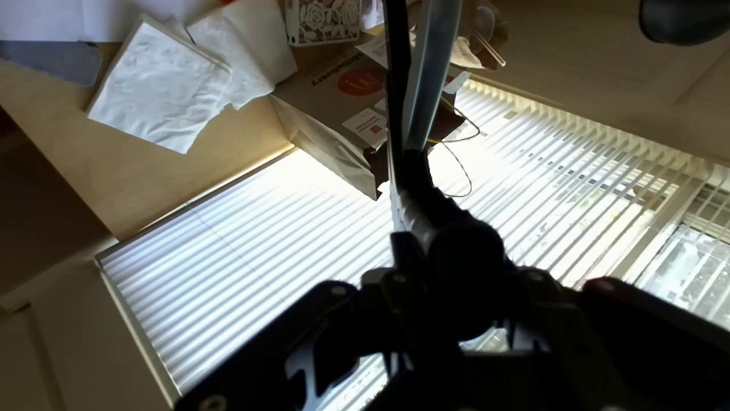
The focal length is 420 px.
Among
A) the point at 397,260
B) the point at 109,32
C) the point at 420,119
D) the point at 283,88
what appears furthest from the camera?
the point at 283,88

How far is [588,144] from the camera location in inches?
35.39

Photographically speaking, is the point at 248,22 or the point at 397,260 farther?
the point at 248,22

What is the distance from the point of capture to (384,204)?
802 millimetres

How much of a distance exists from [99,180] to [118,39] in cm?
22.5

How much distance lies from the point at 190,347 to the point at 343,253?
277 mm

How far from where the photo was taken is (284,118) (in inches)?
32.90

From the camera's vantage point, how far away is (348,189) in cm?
83.5

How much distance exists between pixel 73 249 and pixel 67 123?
0.792 feet

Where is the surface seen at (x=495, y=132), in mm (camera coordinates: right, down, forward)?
(294, -176, 963)

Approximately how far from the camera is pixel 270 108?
2.714ft

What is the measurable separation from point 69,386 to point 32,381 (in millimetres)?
67

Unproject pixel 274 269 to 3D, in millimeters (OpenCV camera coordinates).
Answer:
(-161, 104, 715)

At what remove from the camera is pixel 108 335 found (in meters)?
0.657

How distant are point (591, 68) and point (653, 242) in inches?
21.95

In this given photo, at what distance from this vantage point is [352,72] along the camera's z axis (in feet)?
2.629

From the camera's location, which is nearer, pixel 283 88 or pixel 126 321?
pixel 126 321

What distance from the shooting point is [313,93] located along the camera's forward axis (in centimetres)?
77.9

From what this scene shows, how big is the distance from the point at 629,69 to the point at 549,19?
0.340m

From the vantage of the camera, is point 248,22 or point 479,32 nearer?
point 248,22

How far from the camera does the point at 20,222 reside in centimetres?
75.9

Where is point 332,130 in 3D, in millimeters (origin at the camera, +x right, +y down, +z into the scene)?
(-61, -133, 711)

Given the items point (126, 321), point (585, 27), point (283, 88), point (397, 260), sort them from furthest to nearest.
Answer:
1. point (585, 27)
2. point (283, 88)
3. point (126, 321)
4. point (397, 260)
